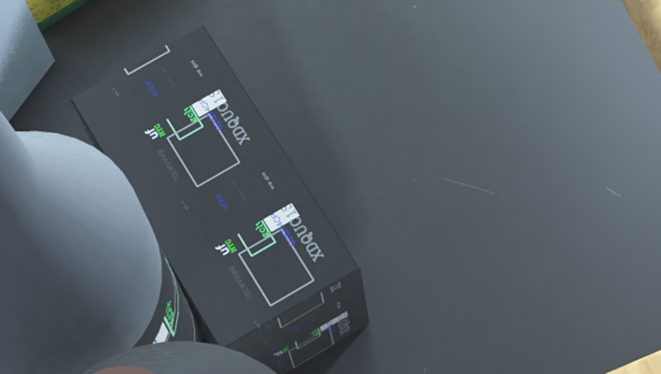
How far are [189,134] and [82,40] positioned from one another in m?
0.12

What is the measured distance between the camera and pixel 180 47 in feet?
2.31

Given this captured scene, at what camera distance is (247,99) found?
2.273 ft

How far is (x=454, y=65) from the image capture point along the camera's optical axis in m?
0.77

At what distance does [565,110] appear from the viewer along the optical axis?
29.89 inches

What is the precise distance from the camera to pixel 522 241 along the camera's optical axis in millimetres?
739

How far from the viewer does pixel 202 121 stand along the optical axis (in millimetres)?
691

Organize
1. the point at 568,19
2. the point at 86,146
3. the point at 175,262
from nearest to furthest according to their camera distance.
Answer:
the point at 86,146, the point at 175,262, the point at 568,19

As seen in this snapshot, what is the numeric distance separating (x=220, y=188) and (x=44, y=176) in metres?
0.18

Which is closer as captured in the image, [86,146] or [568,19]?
[86,146]

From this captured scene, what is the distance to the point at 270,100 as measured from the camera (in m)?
0.77

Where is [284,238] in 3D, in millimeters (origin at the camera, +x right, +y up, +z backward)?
(-17, -20, -671)

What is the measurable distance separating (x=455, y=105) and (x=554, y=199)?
2.38 inches

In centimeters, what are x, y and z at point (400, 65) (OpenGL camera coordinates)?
(3.1, 5.3, -77.2)

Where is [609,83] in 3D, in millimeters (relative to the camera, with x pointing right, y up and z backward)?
(121, 45, -762)

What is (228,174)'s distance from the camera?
682 mm

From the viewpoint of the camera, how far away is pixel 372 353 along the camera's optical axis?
72.5 cm

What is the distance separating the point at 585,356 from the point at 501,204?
0.243 feet

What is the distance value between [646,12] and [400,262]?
20.2 centimetres

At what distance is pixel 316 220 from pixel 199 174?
1.96 inches

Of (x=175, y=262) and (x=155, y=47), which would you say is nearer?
(x=175, y=262)

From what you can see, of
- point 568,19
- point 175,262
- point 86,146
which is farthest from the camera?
point 568,19

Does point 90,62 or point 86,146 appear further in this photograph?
point 90,62
